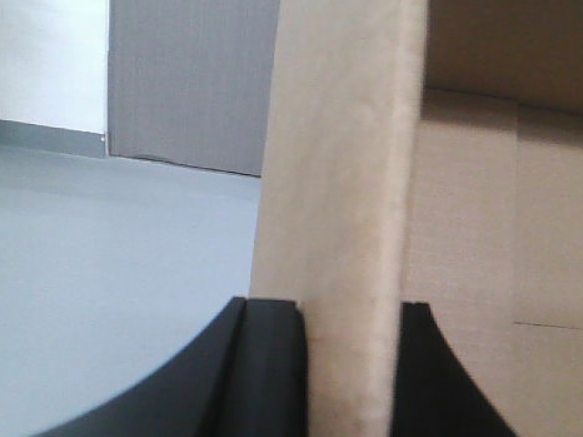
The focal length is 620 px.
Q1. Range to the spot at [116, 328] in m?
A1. 1.63

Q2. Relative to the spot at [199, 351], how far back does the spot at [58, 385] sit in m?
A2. 1.31

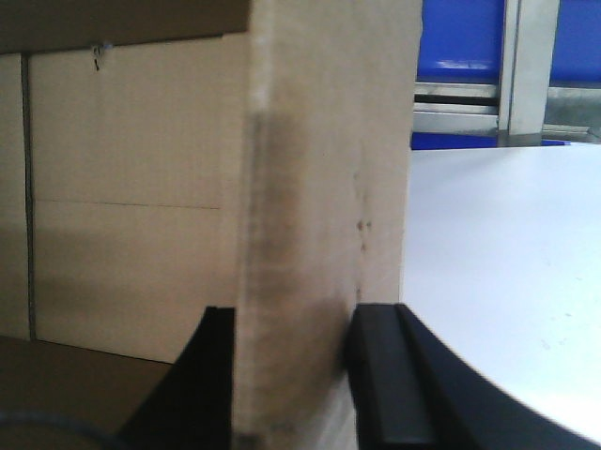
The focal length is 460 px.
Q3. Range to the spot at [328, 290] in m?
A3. 0.09

